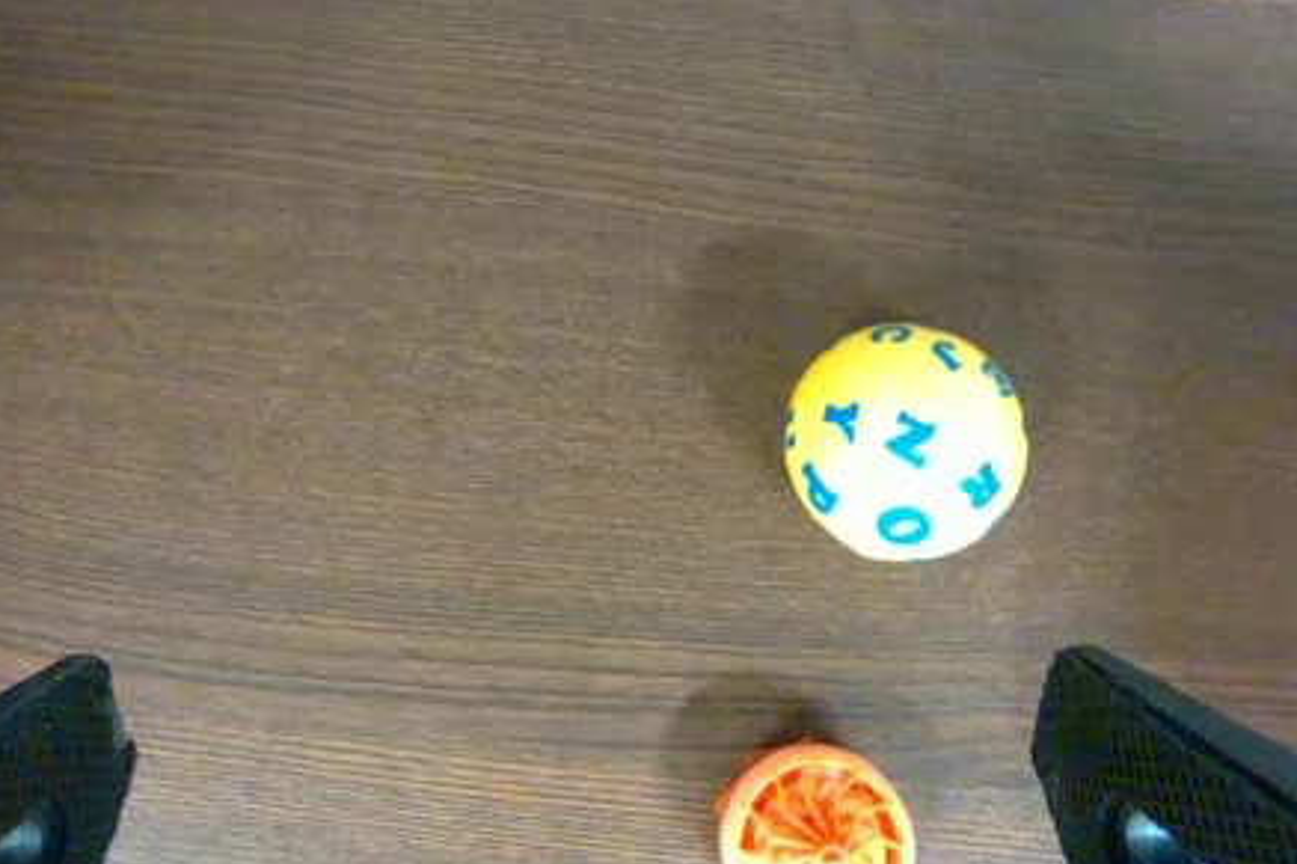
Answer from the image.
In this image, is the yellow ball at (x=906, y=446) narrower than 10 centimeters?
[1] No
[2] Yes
2
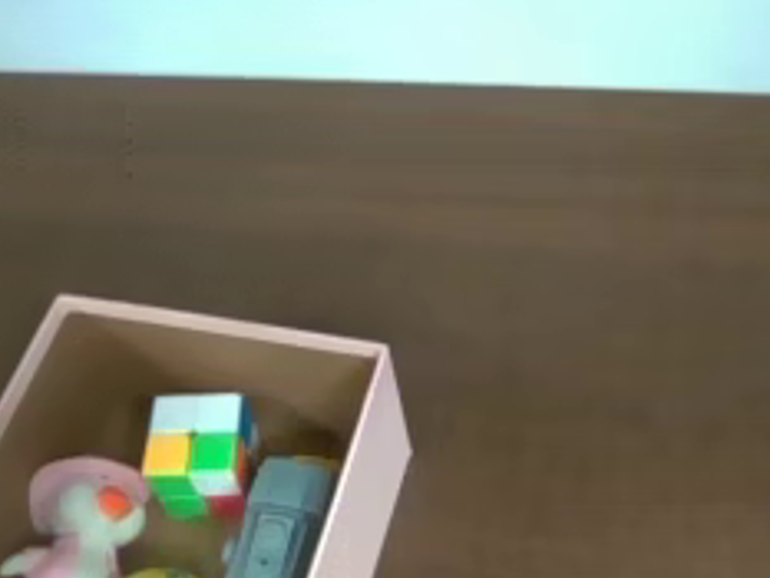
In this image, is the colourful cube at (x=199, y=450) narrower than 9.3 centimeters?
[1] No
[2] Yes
2
